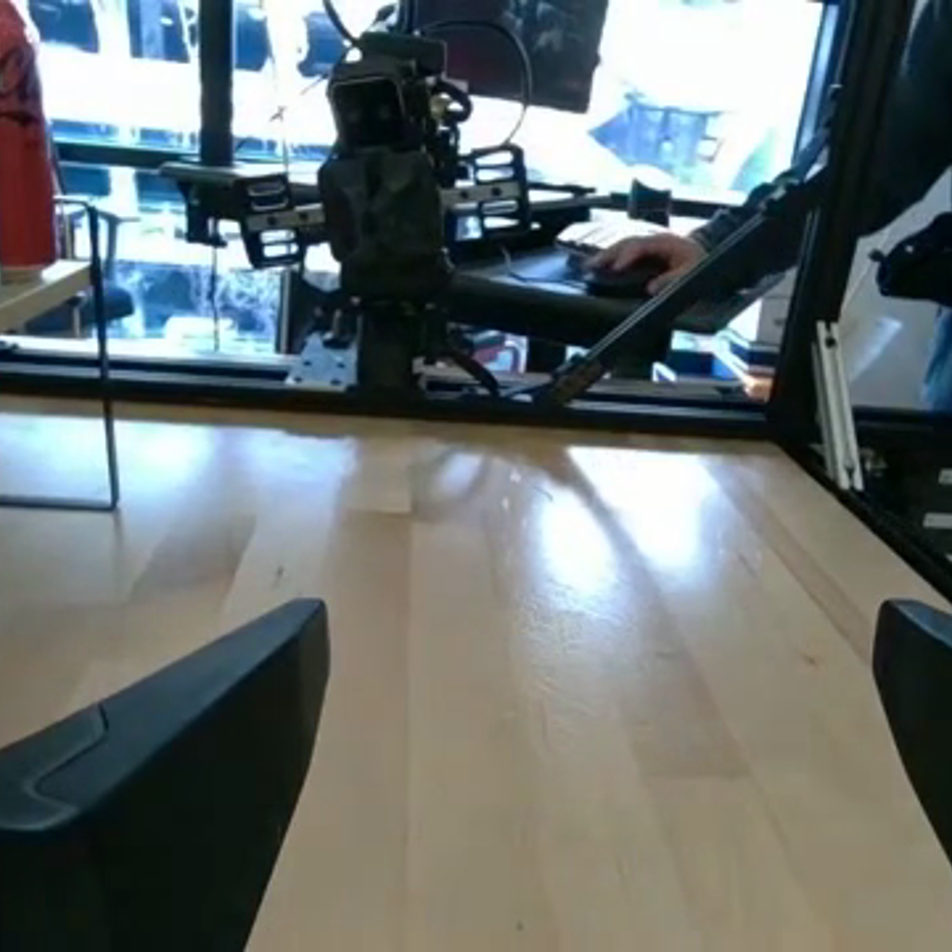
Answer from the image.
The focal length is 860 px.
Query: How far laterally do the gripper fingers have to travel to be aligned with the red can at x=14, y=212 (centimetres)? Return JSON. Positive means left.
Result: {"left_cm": 24.1}
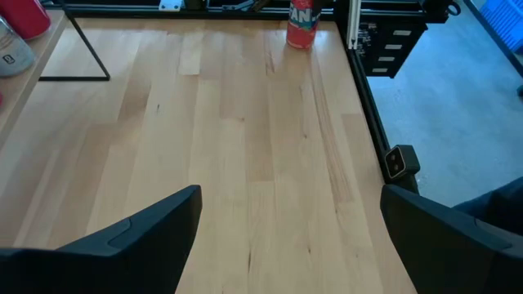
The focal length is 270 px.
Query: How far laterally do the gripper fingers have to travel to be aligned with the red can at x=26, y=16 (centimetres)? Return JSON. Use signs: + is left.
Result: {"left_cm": 32.4}
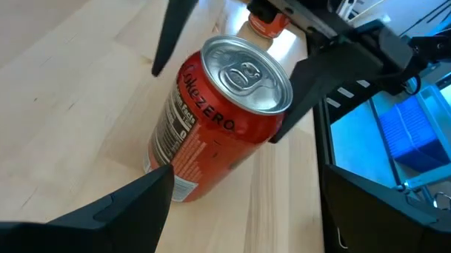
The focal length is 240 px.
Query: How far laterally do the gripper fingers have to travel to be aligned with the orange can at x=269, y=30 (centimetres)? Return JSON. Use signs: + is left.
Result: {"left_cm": -6.5}
